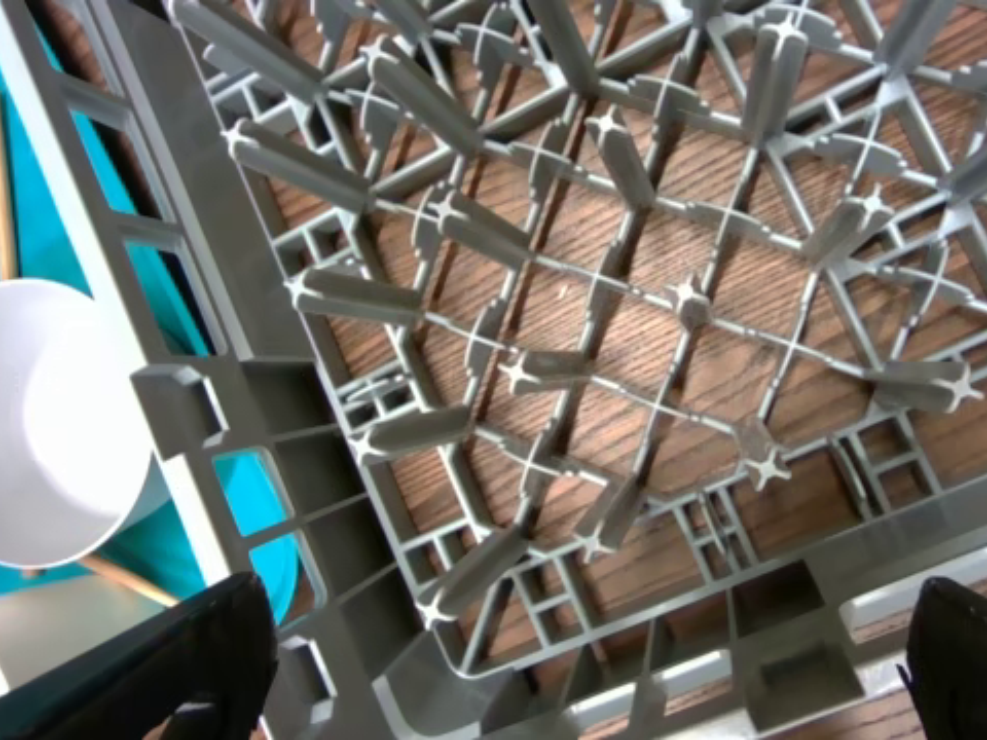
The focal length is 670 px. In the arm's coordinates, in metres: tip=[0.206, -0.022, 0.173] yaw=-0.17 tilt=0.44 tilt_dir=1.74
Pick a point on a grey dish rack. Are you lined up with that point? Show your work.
Grey dish rack: at (208, 93)
Where the gripper would land: (658, 444)
Error right in the image ≈ -0.200 m
Error up in the image ≈ 0.151 m
Image right, in the arm's axes = (cos(yaw), sin(yaw)) = (cos(-0.17), sin(-0.17)) = (0.986, -0.169)
Image up, in the arm's axes = (-sin(yaw), cos(yaw)) = (0.169, 0.986)
Move = error right × image right + error up × image up = -0.200 × (0.986, -0.169) + 0.151 × (0.169, 0.986) = (-0.172, 0.183) m
New position = tip + move = (0.206, -0.022) + (-0.172, 0.183) = (0.034, 0.161) m
Distance to move = √((-0.172)² + 0.183²) = 0.251 m
Lined up (within 0.02 m)? 0.251 ≥ 0.02, so no
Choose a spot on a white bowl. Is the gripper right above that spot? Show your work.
White bowl: at (44, 438)
Where the gripper would land: (658, 444)
Error right in the image ≈ -0.292 m
Error up in the image ≈ -0.007 m
Image right, in the arm's axes = (cos(yaw), sin(yaw)) = (cos(-0.17), sin(-0.17)) = (0.986, -0.169)
Image up, in the arm's axes = (-sin(yaw), cos(yaw)) = (0.169, 0.986)
Move = error right × image right + error up × image up = -0.292 × (0.986, -0.169) + (-0.007) × (0.169, 0.986) = (-0.289, 0.042) m
New position = tip + move = (0.206, -0.022) + (-0.289, 0.042) = (-0.083, 0.020) m
Distance to move = √((-0.289)² + 0.042²) = 0.292 m
Lined up (within 0.02 m)? 0.292 ≥ 0.02, so no
